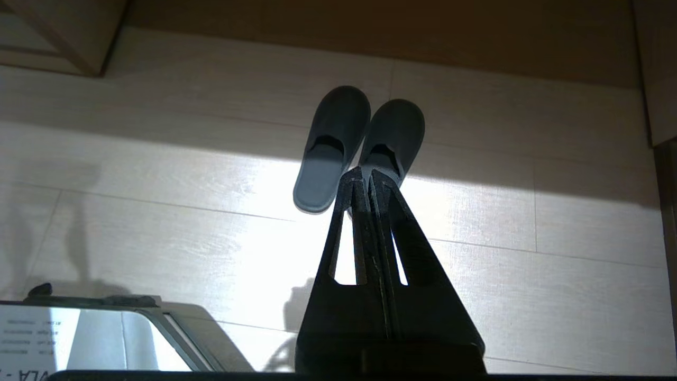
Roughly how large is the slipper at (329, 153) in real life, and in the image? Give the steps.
Actual size ≈ 26.9 cm
Endpoints: (310, 212), (352, 87)
Size in pixels = √((352 − 310)² + (212 − 87)²) = 132 px
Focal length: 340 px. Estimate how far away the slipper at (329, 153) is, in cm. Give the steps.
Depth = focal length × actual size / size in pixels = 340 × 26.9 / 132 = 69.3 cm
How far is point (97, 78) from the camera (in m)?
0.73
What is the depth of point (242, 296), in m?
0.61
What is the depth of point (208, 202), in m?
0.66
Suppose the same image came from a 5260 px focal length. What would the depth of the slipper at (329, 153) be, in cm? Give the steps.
Depth = focal length × actual size / size in pixels = 5260 × 26.9 / 132 = 1071.9 cm
